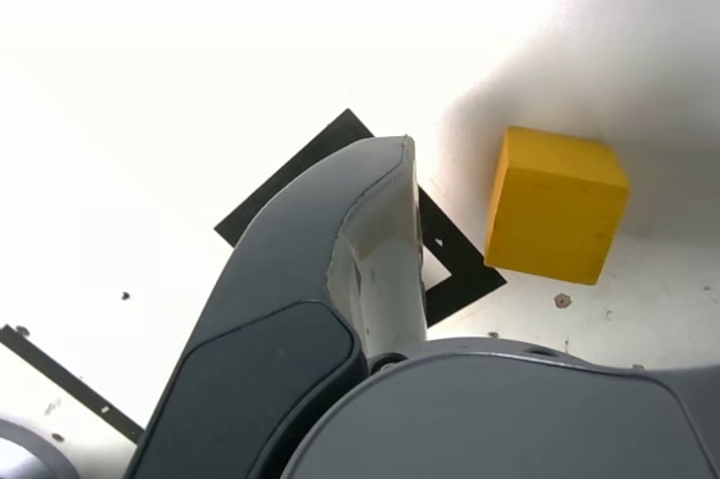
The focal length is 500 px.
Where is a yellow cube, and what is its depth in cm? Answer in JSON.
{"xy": [554, 204], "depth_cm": 16.6}
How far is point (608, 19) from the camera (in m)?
0.176
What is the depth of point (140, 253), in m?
0.263
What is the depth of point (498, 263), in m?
0.180
